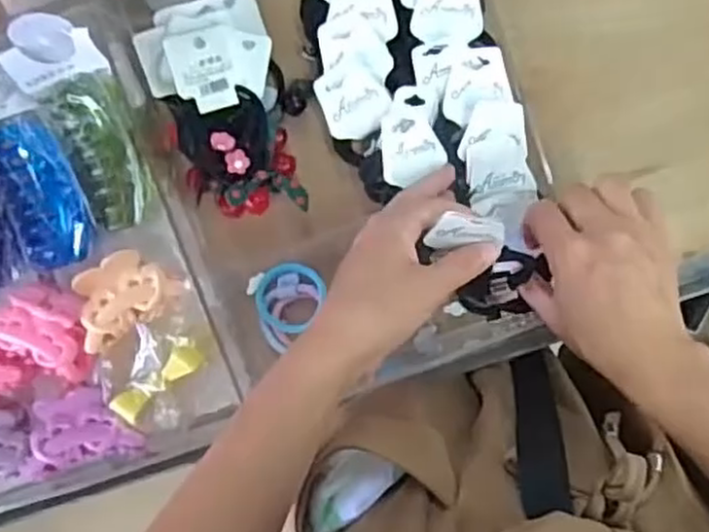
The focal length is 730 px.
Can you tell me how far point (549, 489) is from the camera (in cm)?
34.8

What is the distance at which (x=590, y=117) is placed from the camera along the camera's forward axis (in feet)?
1.676

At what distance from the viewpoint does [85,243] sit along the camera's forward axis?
0.499 meters

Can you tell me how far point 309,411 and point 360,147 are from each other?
211 millimetres

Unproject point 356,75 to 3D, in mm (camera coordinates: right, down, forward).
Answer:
(2, -124, 482)

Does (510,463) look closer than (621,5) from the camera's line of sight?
Yes

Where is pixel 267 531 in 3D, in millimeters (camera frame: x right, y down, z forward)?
(-43, 133, 366)

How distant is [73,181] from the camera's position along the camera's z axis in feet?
1.612

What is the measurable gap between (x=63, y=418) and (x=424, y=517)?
26.3 centimetres

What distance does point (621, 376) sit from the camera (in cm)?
39.4

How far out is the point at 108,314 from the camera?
502 millimetres

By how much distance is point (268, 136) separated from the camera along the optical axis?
19.65 inches

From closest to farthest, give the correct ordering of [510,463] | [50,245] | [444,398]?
[510,463] < [444,398] < [50,245]

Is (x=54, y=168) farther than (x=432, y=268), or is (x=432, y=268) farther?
(x=54, y=168)

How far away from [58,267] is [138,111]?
0.119 m

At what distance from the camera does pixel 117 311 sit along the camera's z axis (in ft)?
1.649

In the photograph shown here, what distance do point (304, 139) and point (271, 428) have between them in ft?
0.739

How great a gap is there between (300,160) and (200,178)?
6.9 centimetres

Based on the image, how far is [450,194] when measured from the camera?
48.3 centimetres

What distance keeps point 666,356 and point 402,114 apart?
222mm

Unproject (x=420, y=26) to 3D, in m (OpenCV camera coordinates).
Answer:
(0.043, -0.153, 0.471)

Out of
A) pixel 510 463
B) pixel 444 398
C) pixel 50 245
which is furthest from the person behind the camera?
pixel 50 245

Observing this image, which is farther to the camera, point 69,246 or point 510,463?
point 69,246
